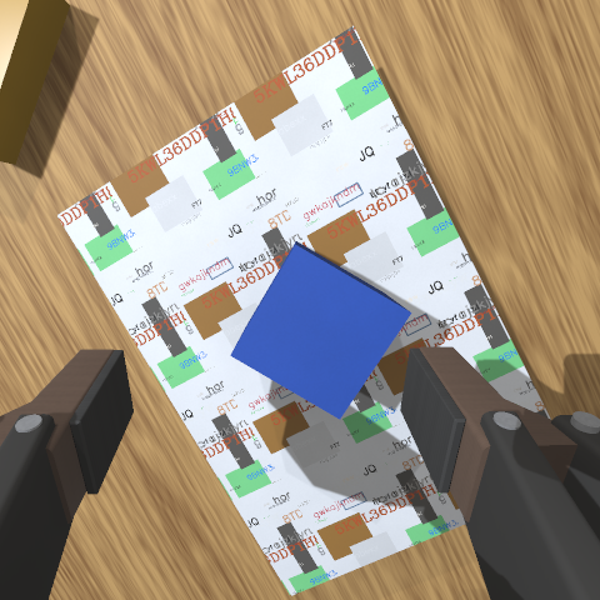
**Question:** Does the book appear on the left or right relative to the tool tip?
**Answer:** The lateral correction needed for the book is to the left.

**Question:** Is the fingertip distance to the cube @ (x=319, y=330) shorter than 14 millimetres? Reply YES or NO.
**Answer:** NO

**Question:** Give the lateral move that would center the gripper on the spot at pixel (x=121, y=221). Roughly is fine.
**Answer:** Measured left/right from the fingertips, the spot at pixel (x=121, y=221) sits 63 millimetres to the left.

